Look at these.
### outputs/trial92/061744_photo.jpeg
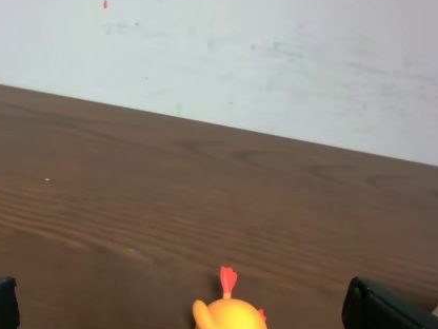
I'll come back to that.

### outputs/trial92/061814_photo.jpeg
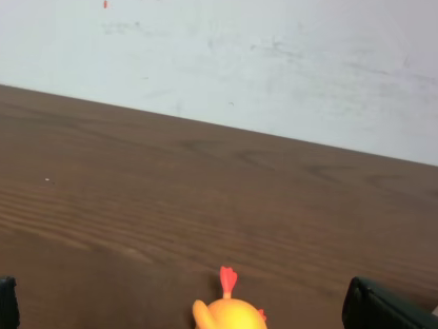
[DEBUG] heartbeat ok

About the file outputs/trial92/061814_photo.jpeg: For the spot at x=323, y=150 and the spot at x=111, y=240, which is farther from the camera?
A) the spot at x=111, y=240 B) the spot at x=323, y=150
B

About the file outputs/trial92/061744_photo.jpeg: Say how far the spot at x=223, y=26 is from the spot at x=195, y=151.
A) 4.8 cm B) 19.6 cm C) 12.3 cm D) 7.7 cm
B

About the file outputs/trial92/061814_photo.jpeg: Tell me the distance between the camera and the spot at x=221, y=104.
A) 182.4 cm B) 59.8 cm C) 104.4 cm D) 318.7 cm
B

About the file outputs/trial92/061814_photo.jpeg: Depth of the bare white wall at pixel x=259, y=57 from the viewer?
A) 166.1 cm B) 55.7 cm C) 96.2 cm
B

